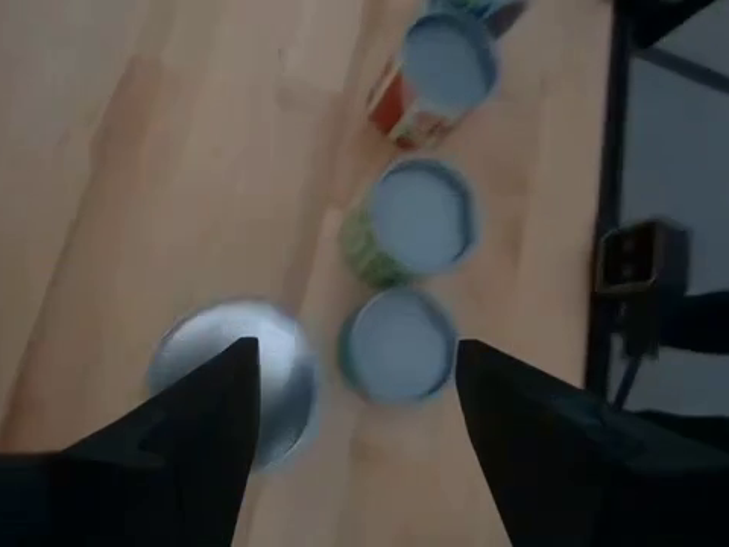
camera proximity the point at [559, 79] vs the point at [562, 421]: point at [562, 421]
estimated 3D distance, the point at [559, 79] to the point at [580, 32] (cm): 5.3
the point at [49, 49] observed depth (cm): 27.6
foreground pick, the point at [580, 32] vs the point at [239, 170]: point at [239, 170]
the point at [207, 395] distance from lens (cm): 7.2
viewer distance to the point at [564, 227] (cm): 36.9
